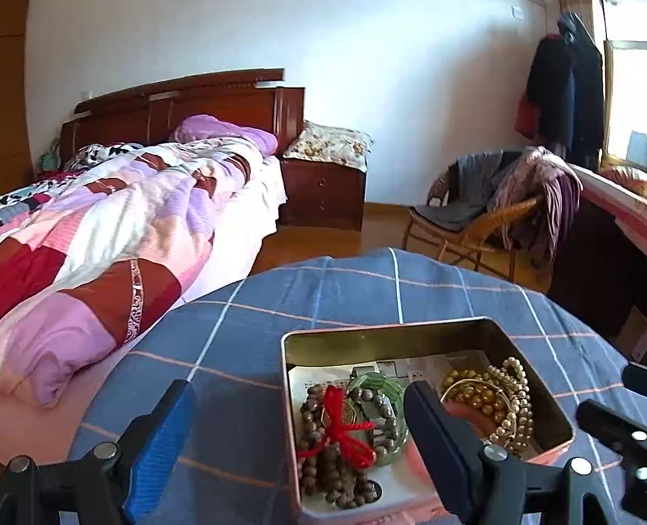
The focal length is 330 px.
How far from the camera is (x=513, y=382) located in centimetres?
21.2

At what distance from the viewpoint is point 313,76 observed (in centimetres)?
202.4

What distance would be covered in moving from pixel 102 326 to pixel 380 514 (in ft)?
1.490

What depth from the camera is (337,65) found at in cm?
198.7

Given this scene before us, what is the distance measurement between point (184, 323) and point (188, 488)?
172 millimetres

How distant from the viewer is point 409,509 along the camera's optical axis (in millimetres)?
133

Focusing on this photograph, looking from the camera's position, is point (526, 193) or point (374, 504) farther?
point (526, 193)

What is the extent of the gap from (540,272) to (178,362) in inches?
44.83

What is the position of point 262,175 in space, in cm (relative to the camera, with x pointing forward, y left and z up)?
(162.9, 30.4, 45.1)

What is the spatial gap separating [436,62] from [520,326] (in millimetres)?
2266

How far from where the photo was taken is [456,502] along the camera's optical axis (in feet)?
0.196

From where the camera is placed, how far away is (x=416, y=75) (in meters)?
1.986

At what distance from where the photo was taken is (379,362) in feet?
0.917

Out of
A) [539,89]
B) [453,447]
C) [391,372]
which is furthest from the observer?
[539,89]

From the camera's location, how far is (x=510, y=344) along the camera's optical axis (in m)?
0.246

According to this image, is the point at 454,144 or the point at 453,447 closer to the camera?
the point at 453,447

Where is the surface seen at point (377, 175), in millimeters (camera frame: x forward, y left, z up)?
(2357, -400, 642)

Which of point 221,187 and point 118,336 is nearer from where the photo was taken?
point 118,336

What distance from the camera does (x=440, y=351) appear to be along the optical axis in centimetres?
28.9

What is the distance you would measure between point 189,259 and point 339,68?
1.946m

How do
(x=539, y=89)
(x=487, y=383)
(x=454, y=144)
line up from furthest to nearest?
1. (x=454, y=144)
2. (x=539, y=89)
3. (x=487, y=383)

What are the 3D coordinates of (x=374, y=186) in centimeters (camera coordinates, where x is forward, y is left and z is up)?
(239.1, -37.8, 57.1)
